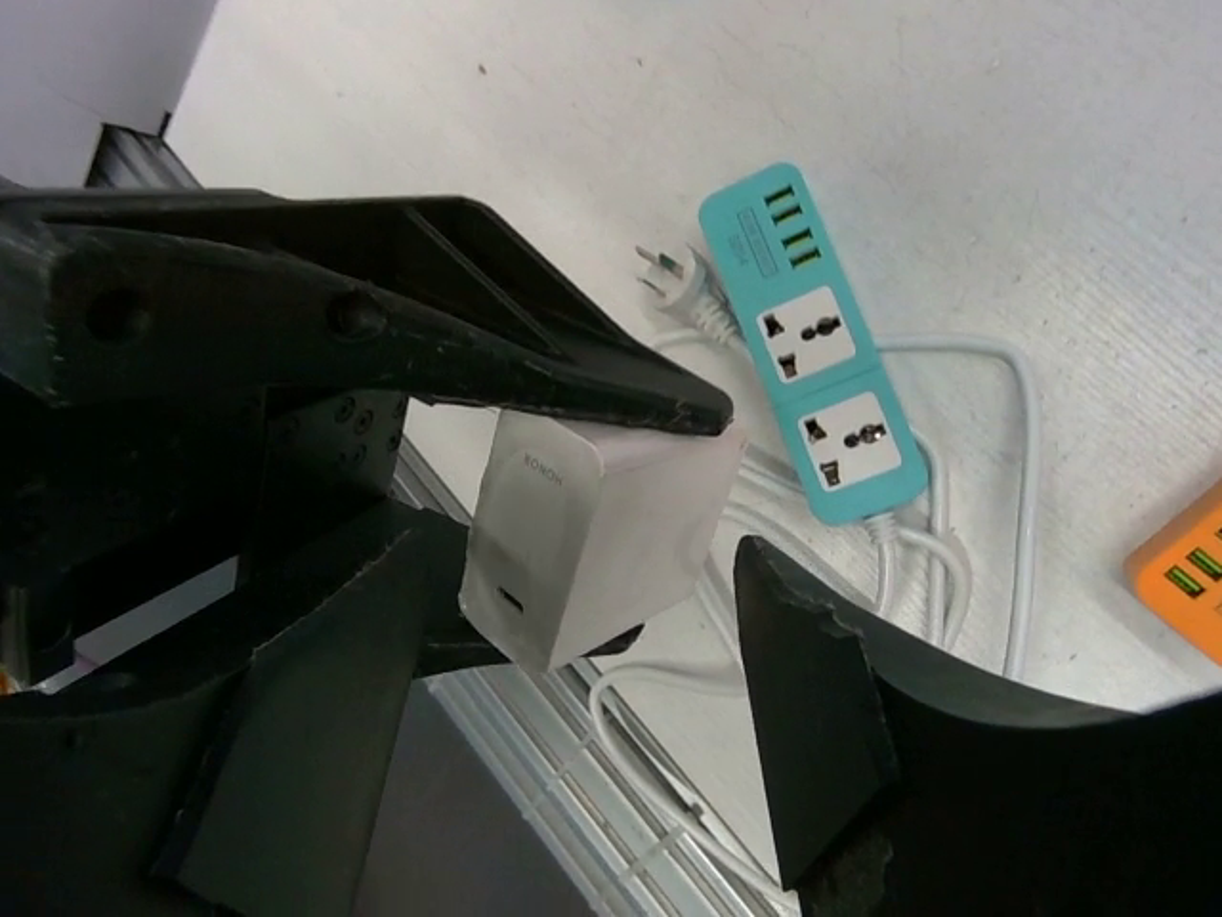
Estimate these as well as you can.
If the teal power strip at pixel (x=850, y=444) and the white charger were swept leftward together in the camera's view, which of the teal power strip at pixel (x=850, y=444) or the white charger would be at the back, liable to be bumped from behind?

The teal power strip

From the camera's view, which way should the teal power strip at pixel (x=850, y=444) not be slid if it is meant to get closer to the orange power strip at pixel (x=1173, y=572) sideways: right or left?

Left

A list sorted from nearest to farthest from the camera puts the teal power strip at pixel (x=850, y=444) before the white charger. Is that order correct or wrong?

Wrong

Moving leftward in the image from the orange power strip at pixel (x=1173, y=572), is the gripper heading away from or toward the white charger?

Toward

